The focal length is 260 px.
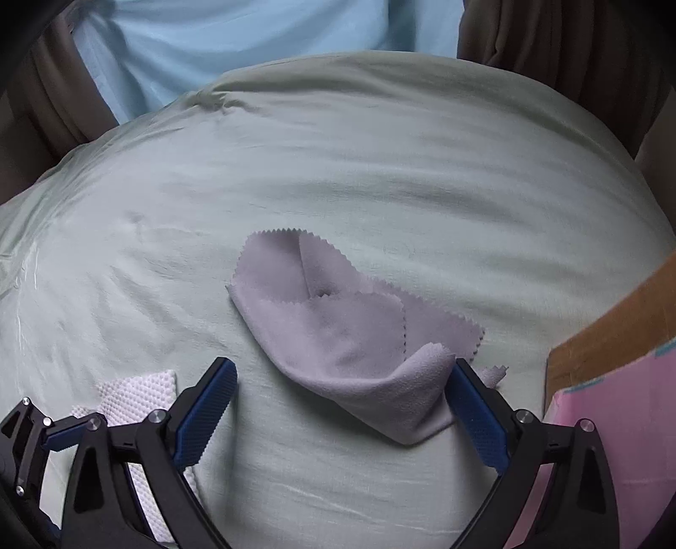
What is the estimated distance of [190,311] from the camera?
132mm

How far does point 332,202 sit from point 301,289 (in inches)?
2.61

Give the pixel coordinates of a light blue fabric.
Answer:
[253,42]

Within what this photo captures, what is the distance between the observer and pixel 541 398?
0.295 ft

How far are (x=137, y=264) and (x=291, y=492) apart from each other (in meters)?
0.183

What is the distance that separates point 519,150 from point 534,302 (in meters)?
0.174

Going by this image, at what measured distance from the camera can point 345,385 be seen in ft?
0.290

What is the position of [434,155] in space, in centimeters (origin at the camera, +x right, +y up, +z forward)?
(7.8, 10.7, 17.9)

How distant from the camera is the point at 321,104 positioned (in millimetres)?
248

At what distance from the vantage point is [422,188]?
16.1 centimetres

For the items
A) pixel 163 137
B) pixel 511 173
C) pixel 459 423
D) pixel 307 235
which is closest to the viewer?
pixel 459 423

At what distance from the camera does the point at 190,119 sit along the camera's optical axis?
0.979 feet

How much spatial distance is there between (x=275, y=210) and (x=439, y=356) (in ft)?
0.435

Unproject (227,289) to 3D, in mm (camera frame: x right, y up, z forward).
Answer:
(-62, -1, 137)

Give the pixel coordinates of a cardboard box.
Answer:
(613, 325)

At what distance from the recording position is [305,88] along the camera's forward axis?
26.8 cm

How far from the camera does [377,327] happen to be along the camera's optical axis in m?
0.115

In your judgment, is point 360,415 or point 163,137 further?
point 163,137

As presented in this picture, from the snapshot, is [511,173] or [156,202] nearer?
[511,173]
